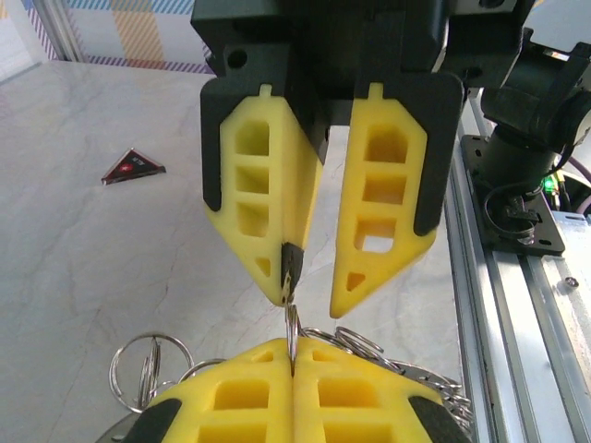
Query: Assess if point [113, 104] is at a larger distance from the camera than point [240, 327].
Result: Yes.
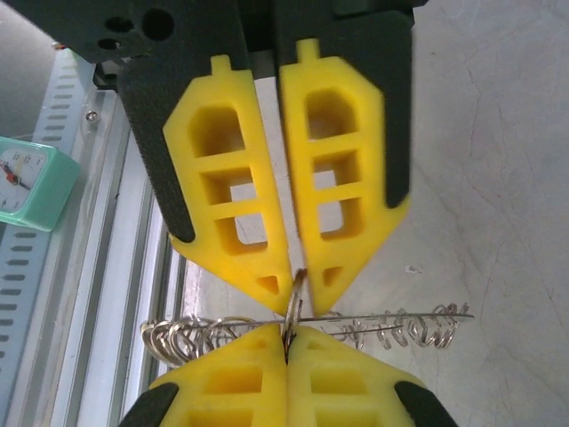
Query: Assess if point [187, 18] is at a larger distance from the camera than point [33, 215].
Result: No.
